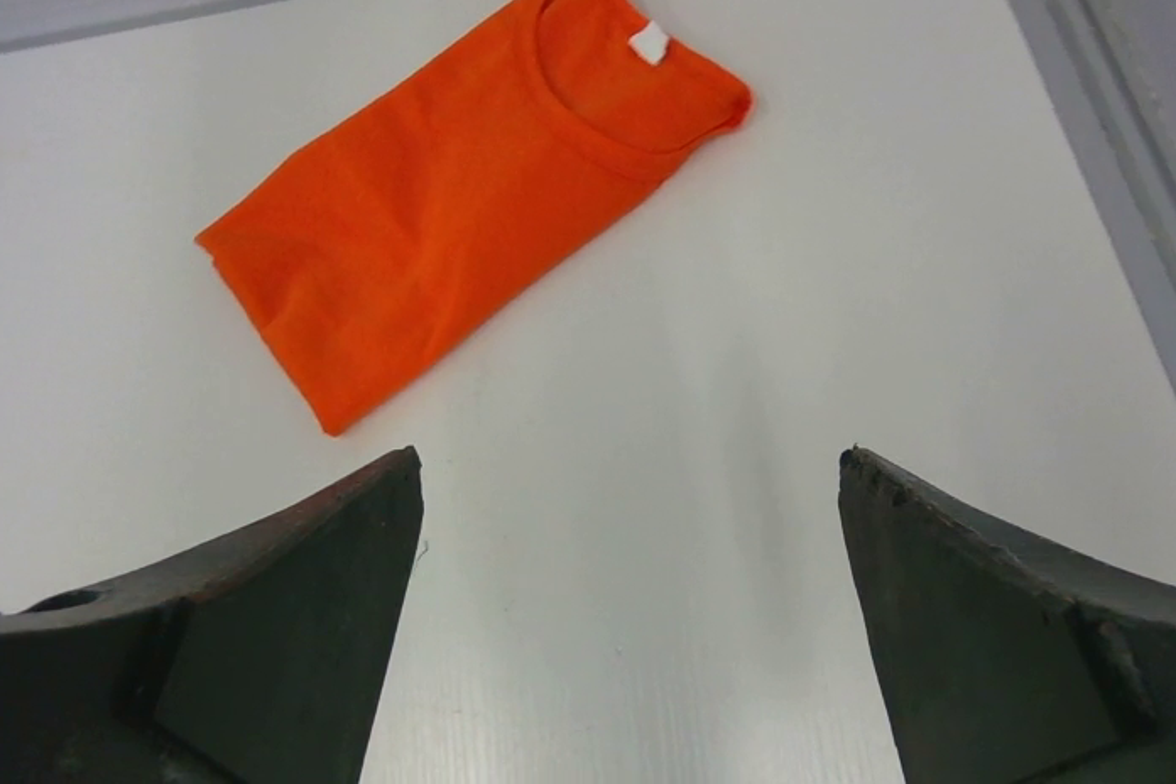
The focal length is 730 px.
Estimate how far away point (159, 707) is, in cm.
6.8
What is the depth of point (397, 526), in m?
0.134
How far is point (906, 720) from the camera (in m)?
0.113
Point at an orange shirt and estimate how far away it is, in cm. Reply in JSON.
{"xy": [451, 191], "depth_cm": 40.2}
